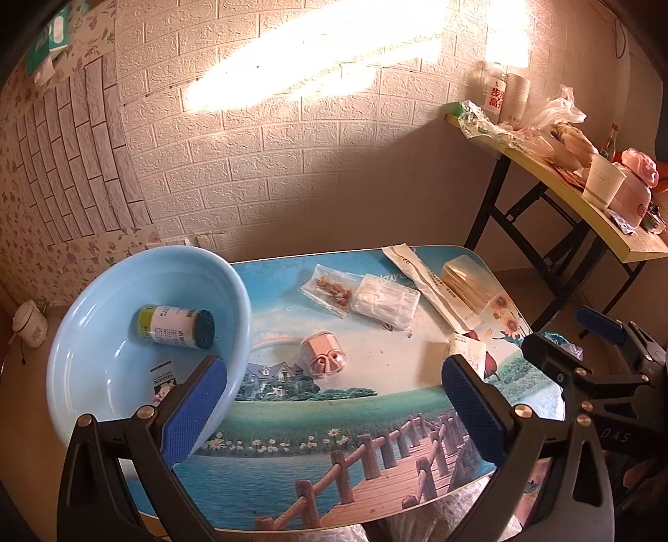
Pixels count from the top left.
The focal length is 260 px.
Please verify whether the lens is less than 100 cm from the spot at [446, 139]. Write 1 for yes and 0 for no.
1
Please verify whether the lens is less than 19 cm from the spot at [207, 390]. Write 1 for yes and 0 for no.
1
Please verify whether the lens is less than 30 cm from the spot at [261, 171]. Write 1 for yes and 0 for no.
0
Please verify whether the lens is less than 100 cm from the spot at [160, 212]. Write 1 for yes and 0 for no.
1
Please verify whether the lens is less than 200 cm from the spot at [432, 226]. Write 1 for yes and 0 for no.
1
